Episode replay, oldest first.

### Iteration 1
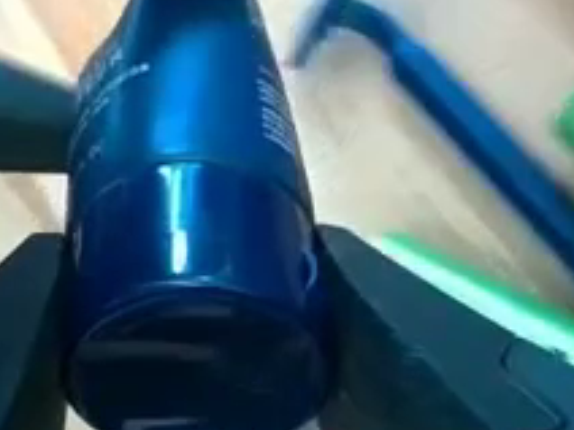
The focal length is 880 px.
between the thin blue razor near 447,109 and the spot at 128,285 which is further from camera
the thin blue razor near 447,109

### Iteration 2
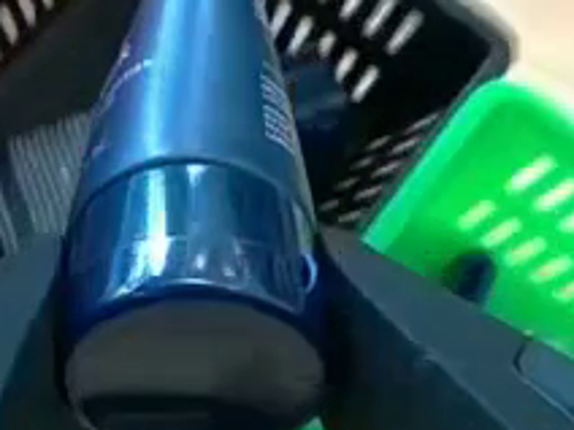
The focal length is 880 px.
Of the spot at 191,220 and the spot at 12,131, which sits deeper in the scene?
the spot at 12,131
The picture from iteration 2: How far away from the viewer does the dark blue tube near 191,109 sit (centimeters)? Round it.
10 centimeters
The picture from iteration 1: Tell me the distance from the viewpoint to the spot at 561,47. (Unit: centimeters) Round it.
22 centimeters
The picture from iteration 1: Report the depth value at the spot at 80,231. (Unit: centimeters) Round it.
9 centimeters
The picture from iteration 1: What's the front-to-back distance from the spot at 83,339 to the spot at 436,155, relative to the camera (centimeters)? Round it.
15 centimeters
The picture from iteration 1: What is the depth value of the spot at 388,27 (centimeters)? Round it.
24 centimeters
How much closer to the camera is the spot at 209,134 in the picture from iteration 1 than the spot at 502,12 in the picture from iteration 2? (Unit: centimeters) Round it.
16 centimeters
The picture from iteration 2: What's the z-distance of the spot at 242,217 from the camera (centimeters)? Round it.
9 centimeters
